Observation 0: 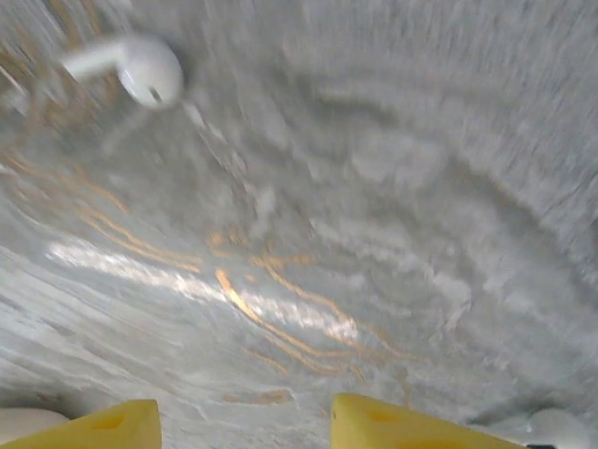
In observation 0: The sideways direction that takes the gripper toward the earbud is left.
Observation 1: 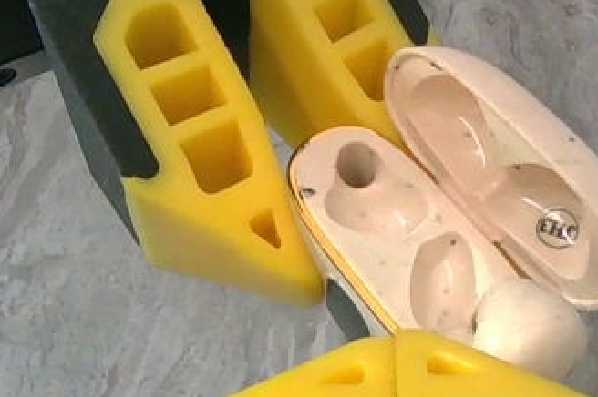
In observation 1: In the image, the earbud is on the right.
